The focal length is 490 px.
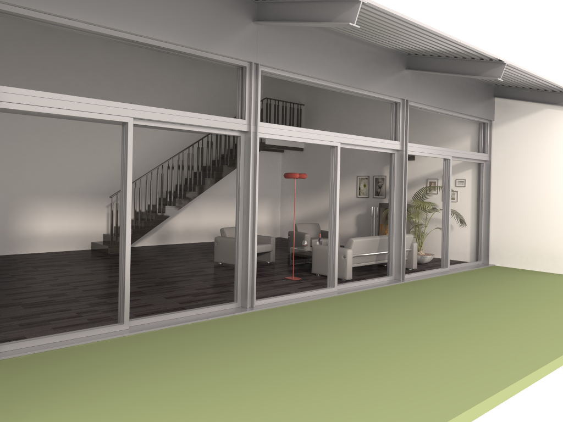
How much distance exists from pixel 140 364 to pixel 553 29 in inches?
379

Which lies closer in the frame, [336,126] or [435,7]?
[435,7]

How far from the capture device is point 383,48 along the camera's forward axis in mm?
7759

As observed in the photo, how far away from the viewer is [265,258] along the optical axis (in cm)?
996

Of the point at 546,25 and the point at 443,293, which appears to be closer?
the point at 443,293

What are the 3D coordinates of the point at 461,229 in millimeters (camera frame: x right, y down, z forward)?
(4014, 834, 10895)

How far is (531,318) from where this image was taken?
19.5 feet

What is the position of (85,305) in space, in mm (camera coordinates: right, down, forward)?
(-2461, 1421, 6118)

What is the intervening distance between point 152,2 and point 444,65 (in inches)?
186

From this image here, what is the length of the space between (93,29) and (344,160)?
945 cm

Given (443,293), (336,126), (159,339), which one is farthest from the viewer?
(336,126)

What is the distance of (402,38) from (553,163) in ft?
15.9

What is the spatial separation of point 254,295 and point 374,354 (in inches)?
79.3

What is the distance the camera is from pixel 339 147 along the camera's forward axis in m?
7.19

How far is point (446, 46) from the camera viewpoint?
6.66m

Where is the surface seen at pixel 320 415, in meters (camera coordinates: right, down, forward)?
(0.26, 1.49, 3.26)

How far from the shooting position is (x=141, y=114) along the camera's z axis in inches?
201

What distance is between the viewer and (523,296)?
7.22 m

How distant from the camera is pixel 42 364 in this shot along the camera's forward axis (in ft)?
13.3

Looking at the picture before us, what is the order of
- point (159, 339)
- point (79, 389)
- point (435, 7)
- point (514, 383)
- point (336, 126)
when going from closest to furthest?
point (79, 389) < point (514, 383) < point (159, 339) < point (435, 7) < point (336, 126)

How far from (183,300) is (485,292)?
14.8 feet

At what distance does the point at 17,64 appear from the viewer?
1129cm

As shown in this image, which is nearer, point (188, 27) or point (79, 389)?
point (79, 389)
